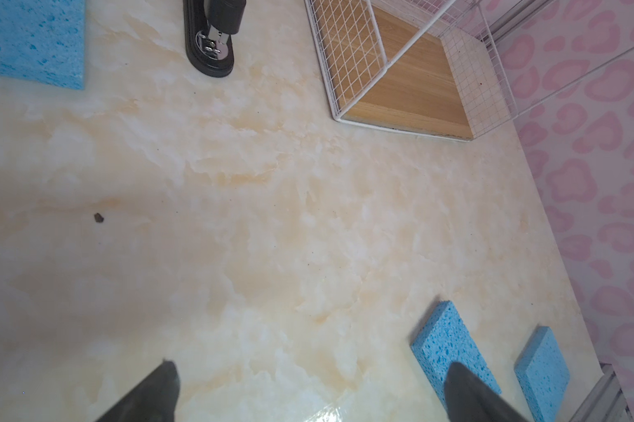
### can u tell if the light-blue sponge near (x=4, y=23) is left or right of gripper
Left

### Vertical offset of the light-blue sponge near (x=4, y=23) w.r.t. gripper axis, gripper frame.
11.3 cm up

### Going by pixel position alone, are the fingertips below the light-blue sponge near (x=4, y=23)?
Yes

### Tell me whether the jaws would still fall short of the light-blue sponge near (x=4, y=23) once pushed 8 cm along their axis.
Yes

